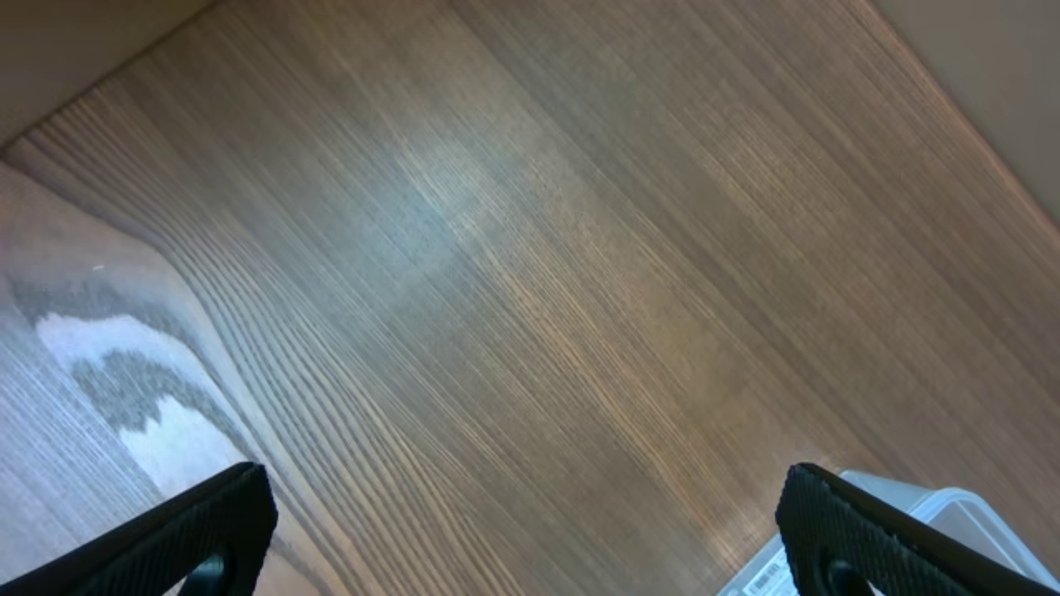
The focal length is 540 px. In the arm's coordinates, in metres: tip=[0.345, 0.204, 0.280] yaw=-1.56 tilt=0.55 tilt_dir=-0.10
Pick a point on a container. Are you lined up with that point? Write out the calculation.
Container: pixel (951, 510)
Spot straight below the gripper: (502, 384)
Gap right in the picture ≈ 0.266 m
Gap up in the picture ≈ -0.069 m
Picture right, in the arm's axes = (cos(yaw), sin(yaw)) = (cos(-1.56), sin(-1.56)) = (0.011, -1.000)
Picture up, in the arm's axes = (-sin(yaw), cos(yaw)) = (1.000, 0.011)
Move = gap right × picture right + gap up × picture up = 0.266 × (0.011, -1.000) + (-0.069) × (1.000, 0.011) = (-0.066, -0.267) m
New position = tip + move = (0.345, 0.204) + (-0.066, -0.267) = (0.279, -0.063) m
Length of the move = √((-0.066)² + (-0.267)²) = 0.275 m
Lined up (within 0.02 m)? 0.275 ≥ 0.02, so no
